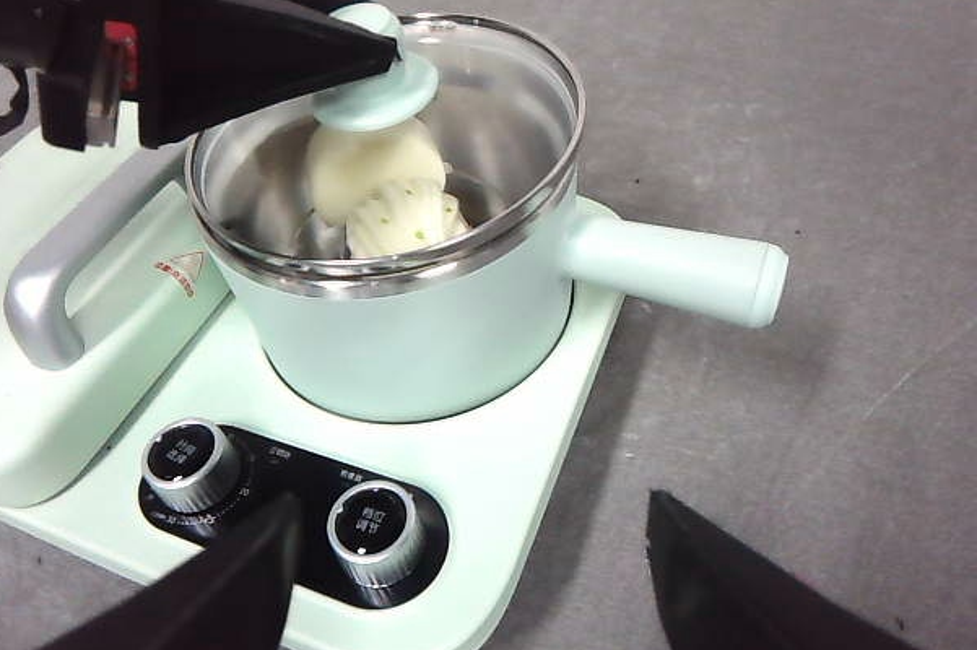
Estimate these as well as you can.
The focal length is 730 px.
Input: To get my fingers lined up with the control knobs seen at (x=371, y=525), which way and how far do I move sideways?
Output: 36 mm to the left
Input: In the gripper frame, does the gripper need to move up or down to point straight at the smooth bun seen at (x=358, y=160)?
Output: up
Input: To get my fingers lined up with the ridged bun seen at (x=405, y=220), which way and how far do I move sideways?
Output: 26 mm to the left
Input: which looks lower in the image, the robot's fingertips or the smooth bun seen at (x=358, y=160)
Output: the robot's fingertips
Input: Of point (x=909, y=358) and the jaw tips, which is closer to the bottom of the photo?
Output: the jaw tips
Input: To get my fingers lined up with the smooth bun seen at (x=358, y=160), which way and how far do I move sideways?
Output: 49 mm to the left
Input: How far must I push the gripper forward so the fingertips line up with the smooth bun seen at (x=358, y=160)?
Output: 226 mm
